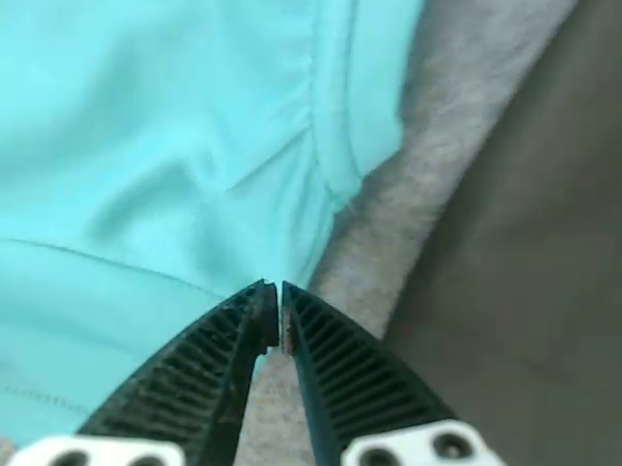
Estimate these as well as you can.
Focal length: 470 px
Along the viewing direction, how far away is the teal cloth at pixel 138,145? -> 13.7 centimetres
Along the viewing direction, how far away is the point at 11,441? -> 16.6 centimetres
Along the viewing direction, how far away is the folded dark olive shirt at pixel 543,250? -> 13.7 centimetres
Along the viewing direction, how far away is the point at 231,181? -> 13.9 centimetres
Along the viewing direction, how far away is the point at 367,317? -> 16.1 centimetres
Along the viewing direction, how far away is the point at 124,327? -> 15.1 centimetres
